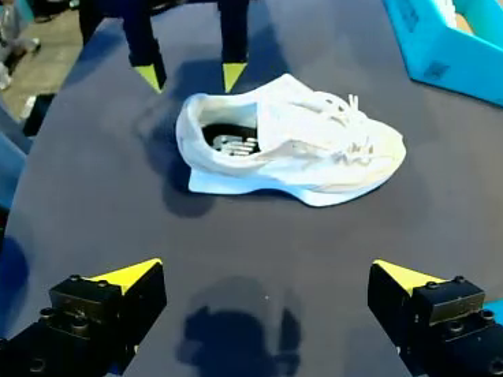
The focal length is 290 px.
1. If the fingers spread to 70 millimeters, is the white shoe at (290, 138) narrow enough for them? (Y/N)
N
2. To get the insole over to the shoebox, would it have to go right or left in the image?
Right
3. With respect to the white shoe, is the shoebox on the right or the left as seen in the photo?
Right
4. Compared with the shoebox, is the white shoe closer to the camera or farther from it?
Closer
5. To drag the insole across to the shoebox, does it go up or down in the image?
Up
